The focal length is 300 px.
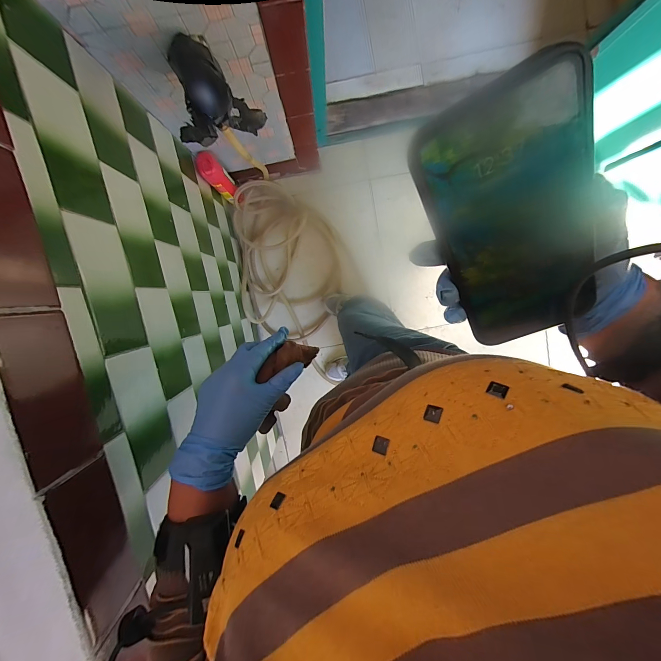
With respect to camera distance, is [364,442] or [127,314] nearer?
[364,442]

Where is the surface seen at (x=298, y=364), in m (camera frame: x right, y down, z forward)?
(-0.034, 0.036, 0.316)

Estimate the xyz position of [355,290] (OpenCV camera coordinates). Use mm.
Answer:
(107, -172, 1292)

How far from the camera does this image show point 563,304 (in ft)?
0.65

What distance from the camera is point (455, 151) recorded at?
0.487ft

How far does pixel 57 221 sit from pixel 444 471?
51.4 cm

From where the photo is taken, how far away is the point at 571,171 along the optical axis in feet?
0.49

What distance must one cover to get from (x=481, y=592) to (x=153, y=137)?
3.003 ft

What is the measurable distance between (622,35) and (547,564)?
4.299ft

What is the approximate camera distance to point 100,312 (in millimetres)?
426

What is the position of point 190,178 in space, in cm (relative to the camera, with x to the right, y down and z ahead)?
(-40.4, -44.1, 85.9)

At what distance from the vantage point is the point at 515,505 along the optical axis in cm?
13.0

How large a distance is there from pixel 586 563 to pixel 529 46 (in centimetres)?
177.1

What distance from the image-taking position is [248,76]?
64.0 cm

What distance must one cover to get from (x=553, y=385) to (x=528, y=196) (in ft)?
0.35

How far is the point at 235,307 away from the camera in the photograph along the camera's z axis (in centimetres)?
104.8

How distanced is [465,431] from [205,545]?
210mm

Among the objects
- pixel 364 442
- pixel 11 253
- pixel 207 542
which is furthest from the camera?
pixel 11 253

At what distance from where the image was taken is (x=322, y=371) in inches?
51.03

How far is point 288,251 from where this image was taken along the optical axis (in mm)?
1203

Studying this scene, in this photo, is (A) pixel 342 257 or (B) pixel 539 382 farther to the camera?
(A) pixel 342 257

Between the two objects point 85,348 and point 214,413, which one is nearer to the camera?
point 214,413

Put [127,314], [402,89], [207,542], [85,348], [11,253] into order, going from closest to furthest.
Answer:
[207,542] < [11,253] < [85,348] < [127,314] < [402,89]
